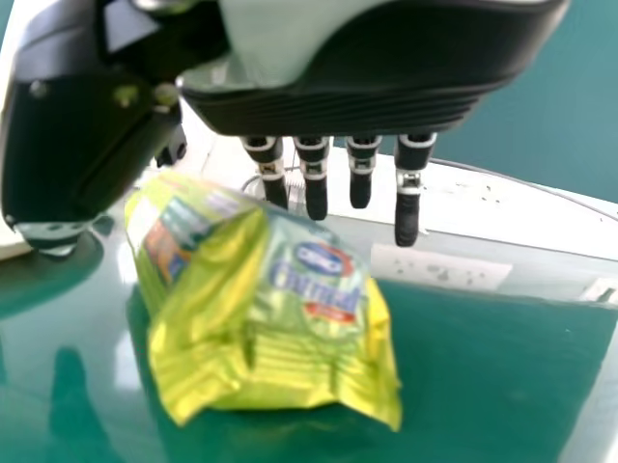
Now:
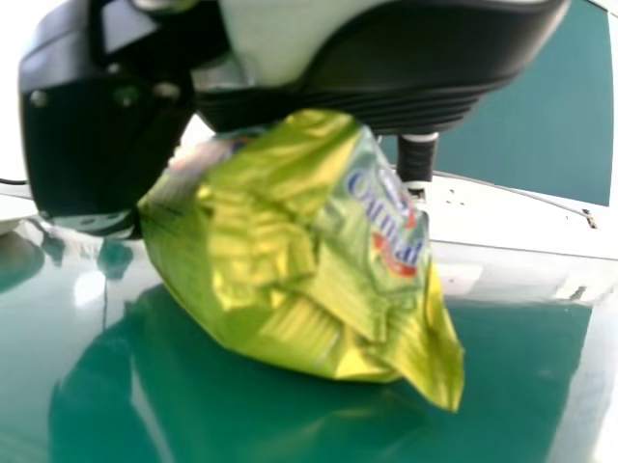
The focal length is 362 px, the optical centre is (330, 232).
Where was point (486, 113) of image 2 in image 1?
[527, 110]
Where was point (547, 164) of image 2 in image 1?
[587, 164]
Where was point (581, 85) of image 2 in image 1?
out of view
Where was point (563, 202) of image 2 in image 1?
[597, 204]
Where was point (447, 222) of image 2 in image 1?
[482, 219]
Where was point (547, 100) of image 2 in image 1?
[589, 100]
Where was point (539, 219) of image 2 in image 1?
[573, 220]
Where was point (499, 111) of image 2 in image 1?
[541, 109]
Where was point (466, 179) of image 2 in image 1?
[504, 177]
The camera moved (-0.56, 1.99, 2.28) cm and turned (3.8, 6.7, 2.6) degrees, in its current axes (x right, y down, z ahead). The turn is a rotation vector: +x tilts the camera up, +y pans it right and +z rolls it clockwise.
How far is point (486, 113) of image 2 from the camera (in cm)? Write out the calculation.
Match in image 1: (527, 110)
Lens distortion: too large to triangulate
Depth ~ 54.7 cm
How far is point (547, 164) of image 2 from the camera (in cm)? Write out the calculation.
Match in image 1: (587, 164)
Lens distortion: too large to triangulate
Depth ~ 56.1 cm
